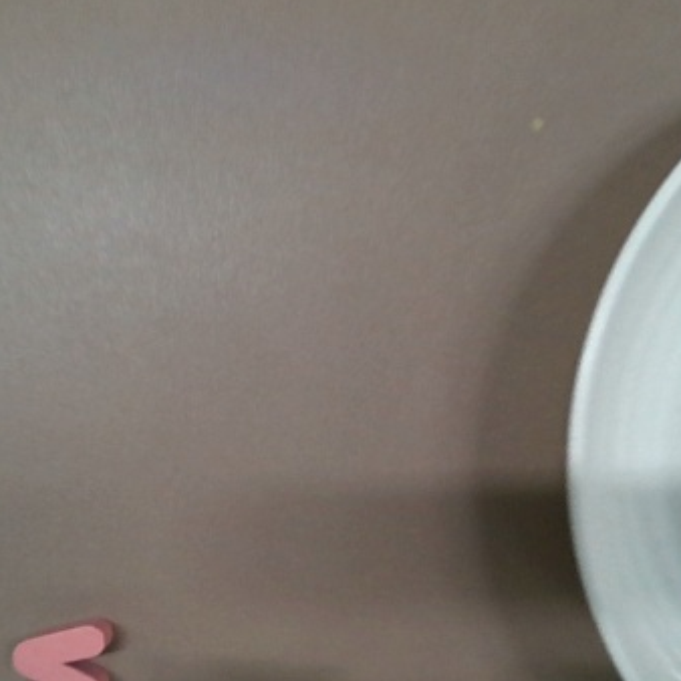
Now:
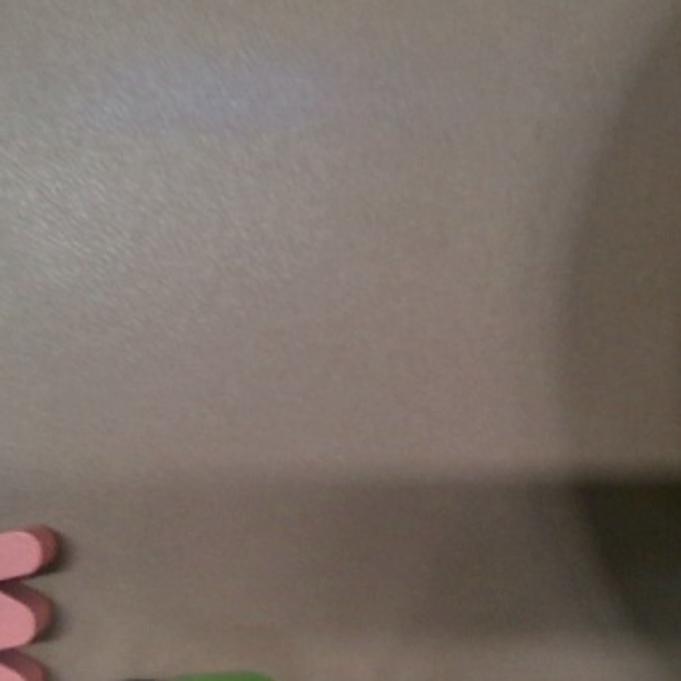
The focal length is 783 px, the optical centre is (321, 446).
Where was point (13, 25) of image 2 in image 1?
[69, 268]
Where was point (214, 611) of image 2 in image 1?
[228, 675]
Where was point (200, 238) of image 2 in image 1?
[208, 413]
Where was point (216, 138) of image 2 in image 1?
[216, 342]
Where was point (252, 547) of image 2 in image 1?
[254, 628]
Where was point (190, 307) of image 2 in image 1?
[203, 461]
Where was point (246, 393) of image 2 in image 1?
[245, 520]
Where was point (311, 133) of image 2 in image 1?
[283, 338]
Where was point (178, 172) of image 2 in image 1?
[190, 367]
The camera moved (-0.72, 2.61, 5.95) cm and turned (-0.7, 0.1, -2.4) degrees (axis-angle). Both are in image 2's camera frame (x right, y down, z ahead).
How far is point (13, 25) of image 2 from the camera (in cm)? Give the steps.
Match in image 1: (69, 268)
Lens distortion: small
With the camera's turn undone = (69, 268) rotated by (0.7, -0.1, 2.4) degrees = (75, 247)
Disparity in y = 247 - 25 = 222 px
Pixels from centre = 247 - 446 = -199 px
Depth = (focal length × move down - pixels from centre × move ahead) / disparity = (783 × 2.61 - (-199) × 5.95) / 222 = (2043.63 - (-1184.05)) / 222 = 3227.68 / 222 = 14.5 cm
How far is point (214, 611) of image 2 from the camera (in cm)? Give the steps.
Match in image 1: (228, 675)
Lens distortion: small
With the camera's turn undone = (228, 675) rotated by (0.7, -0.1, 2.4) degrees = (218, 661)
Disparity in y = 661 - 611 = 50 px
Pixels from centre = 661 - 446 = 215 px
Depth = (focal length × move down - pixels from centre × move ahead) / disparity = (783 × 2.61 - 215 × 5.95) / 50 = (2043.63 - 1279.25) / 50 = 764.38 / 50 = 15.3 cm
